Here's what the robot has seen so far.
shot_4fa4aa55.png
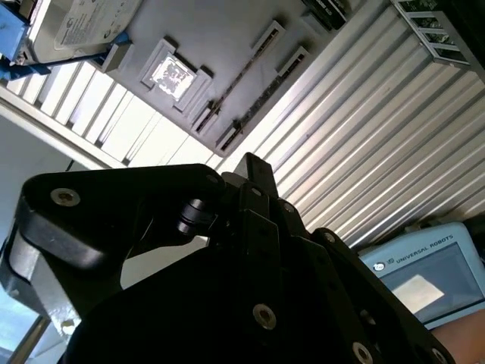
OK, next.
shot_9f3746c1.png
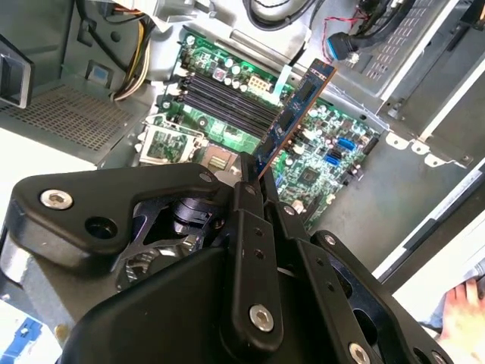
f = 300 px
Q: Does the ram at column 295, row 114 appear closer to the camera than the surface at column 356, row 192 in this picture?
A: Yes.
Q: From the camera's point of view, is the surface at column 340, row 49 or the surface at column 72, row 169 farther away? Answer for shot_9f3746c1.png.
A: The surface at column 340, row 49.
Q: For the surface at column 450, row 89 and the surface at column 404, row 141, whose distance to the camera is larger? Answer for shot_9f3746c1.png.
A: The surface at column 450, row 89.
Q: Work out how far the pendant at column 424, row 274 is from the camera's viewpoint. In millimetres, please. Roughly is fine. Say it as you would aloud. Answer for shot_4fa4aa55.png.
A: Four hundred thirty-three millimetres.
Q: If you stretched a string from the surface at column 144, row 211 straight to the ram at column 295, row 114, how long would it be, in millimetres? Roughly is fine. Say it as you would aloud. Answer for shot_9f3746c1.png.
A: Eighty-three millimetres.
